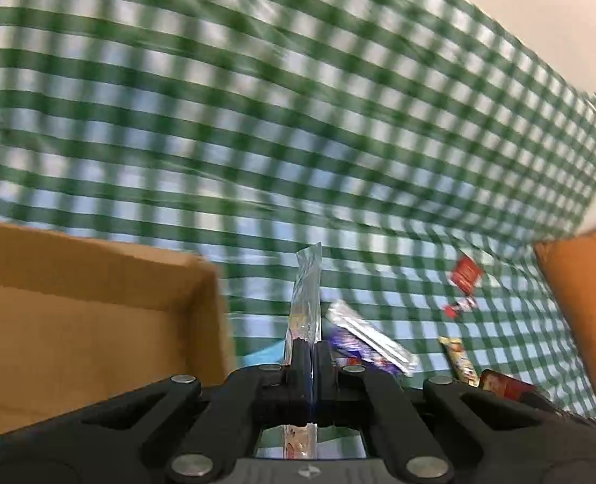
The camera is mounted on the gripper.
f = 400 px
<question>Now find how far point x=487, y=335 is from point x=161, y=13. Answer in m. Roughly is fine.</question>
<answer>My estimate is 0.76 meters.</answer>
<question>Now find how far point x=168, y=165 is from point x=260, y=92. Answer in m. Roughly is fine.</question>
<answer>My estimate is 0.17 meters.</answer>
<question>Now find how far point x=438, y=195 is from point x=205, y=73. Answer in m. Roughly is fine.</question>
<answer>My estimate is 0.48 meters.</answer>
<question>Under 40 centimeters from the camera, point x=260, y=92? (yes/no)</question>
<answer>no</answer>
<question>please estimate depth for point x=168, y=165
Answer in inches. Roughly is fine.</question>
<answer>Point x=168, y=165 sits about 22 inches away.</answer>
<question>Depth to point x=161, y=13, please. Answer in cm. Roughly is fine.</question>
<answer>Roughly 42 centimeters.</answer>
